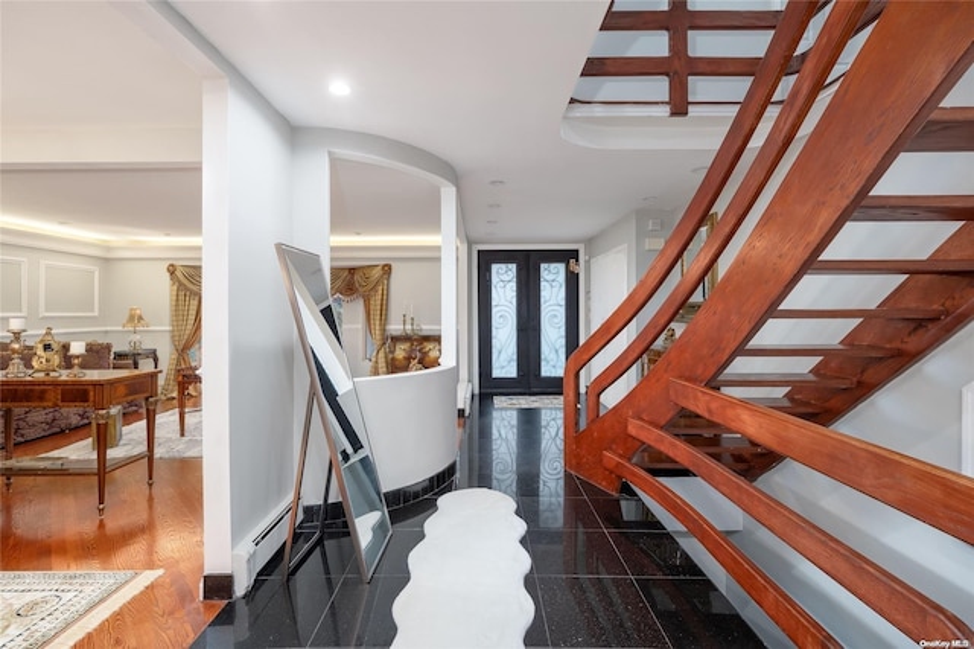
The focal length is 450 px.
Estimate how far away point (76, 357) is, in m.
3.396
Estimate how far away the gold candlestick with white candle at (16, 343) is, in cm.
297.9
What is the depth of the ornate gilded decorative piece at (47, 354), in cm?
307.9
